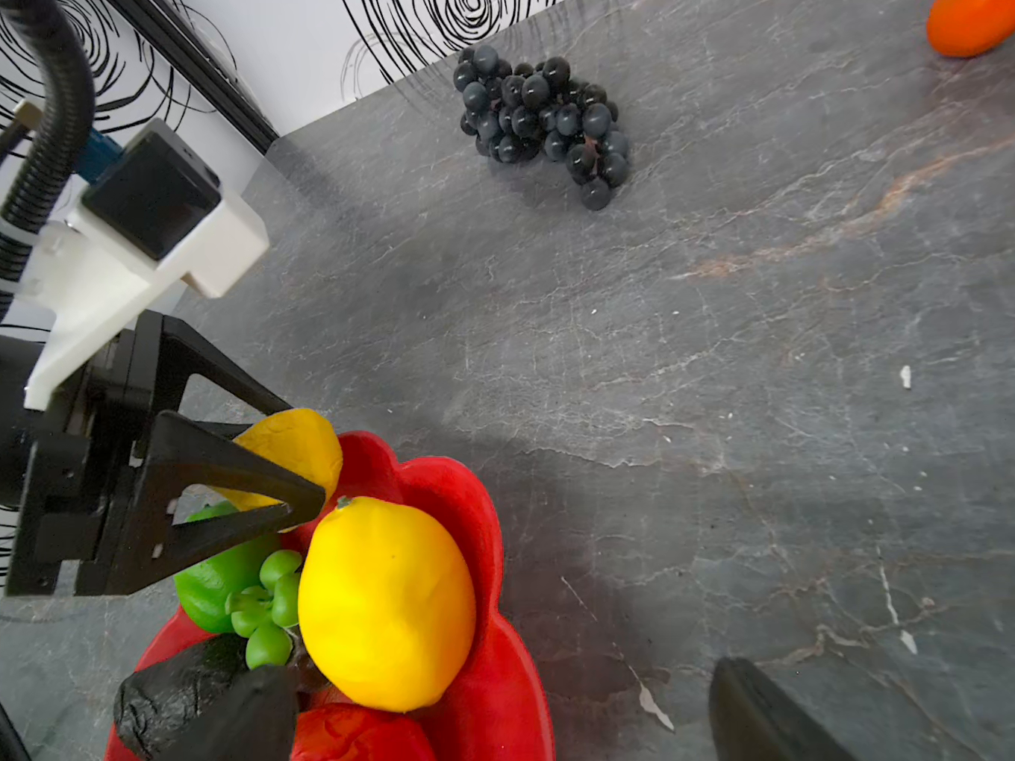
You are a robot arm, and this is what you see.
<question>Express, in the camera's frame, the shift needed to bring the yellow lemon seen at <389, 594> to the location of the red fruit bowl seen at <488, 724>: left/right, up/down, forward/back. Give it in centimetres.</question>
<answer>right: 4cm, down: 6cm, forward: 2cm</answer>
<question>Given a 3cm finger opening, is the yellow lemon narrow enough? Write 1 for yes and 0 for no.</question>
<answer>0</answer>
